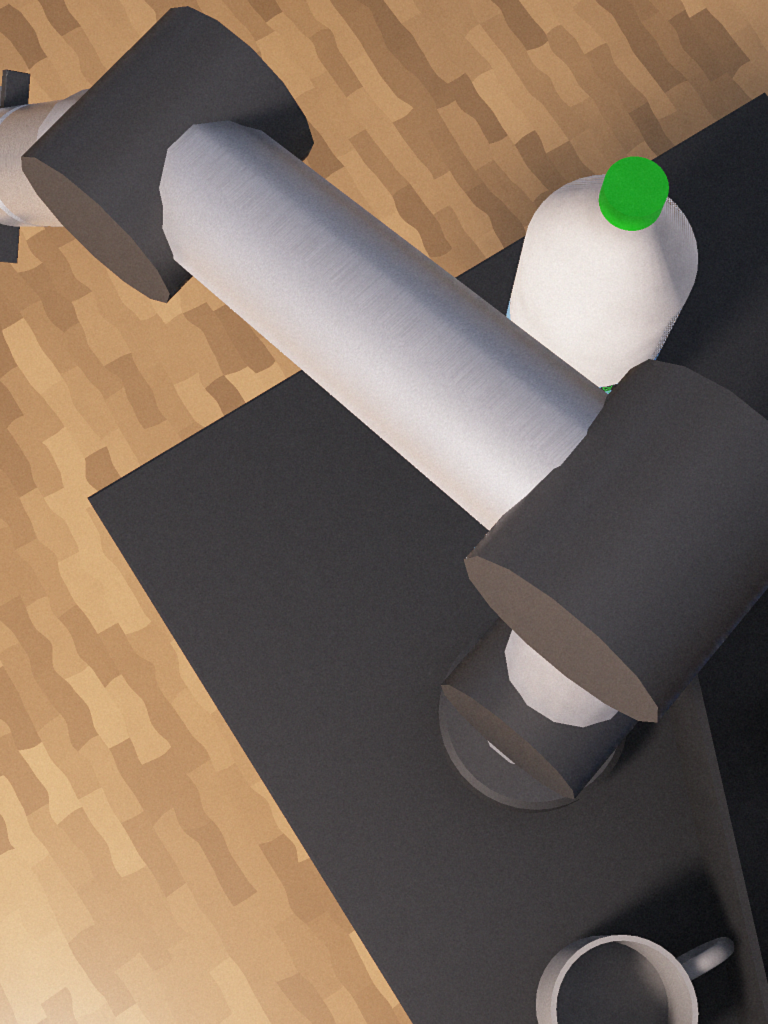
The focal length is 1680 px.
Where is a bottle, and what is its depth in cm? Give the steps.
Position in the image: (606, 270)
Edges: (539, 208), (678, 314)
Span in pixels = √((678 − 539)² + (314 − 208)²) = 175 px
Physical span ≈ 8.7 cm
Distance from the camera = focal length × physical span ÷ span in pixels = 1680 × 8.7 ÷ 175 = 83.5 cm
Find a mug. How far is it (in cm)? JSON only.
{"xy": [624, 981], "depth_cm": 97.6}
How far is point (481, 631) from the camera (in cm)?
103.0
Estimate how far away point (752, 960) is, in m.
0.913
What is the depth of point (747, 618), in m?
1.031
